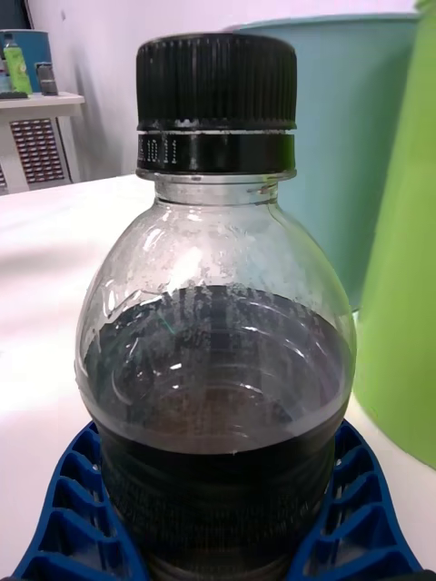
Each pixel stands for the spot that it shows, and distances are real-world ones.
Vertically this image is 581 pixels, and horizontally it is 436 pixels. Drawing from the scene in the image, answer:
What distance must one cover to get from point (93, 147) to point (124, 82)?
78.9 centimetres

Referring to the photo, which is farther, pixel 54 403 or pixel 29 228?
pixel 29 228

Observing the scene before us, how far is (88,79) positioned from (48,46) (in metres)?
0.186

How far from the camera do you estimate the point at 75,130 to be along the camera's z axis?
7.199ft

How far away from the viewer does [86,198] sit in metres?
0.655

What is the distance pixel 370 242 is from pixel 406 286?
0.120m

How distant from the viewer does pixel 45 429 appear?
0.234m

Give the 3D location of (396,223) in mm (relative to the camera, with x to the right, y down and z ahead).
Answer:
(95, -36, 185)

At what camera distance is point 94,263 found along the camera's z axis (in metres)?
0.434

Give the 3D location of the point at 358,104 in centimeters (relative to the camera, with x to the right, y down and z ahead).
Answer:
(9.4, -12.3, 23.0)

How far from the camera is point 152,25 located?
909mm

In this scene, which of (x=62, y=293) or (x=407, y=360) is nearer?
(x=407, y=360)

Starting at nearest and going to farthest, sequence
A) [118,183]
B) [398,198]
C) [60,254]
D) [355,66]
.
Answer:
[398,198]
[355,66]
[60,254]
[118,183]

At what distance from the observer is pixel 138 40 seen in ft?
3.325

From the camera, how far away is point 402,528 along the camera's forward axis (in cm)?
17.9

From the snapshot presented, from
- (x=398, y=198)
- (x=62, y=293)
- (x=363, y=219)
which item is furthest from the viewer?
(x=62, y=293)

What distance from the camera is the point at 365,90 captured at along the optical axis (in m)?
0.225

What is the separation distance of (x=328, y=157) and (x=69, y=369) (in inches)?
9.94

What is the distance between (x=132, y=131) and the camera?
129.7cm

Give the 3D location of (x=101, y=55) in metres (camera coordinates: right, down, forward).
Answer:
(-0.431, -0.906, 1.345)

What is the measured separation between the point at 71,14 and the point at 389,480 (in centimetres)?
199.5

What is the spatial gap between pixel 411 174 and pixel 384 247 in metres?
0.044

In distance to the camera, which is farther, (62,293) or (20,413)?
(62,293)
